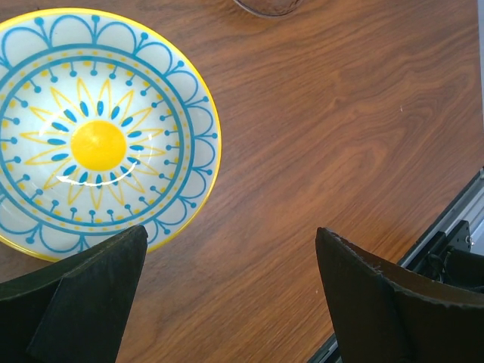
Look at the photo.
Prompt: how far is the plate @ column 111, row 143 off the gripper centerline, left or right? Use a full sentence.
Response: Laterally, the plate @ column 111, row 143 lies away from the gripper tips by 7.5 centimeters to the left.

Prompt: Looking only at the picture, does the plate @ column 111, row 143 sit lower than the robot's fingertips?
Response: No.

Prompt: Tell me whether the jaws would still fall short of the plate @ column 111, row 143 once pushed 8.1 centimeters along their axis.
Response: no

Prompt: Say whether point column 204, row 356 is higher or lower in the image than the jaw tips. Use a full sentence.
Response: Point column 204, row 356 is lower in the image.

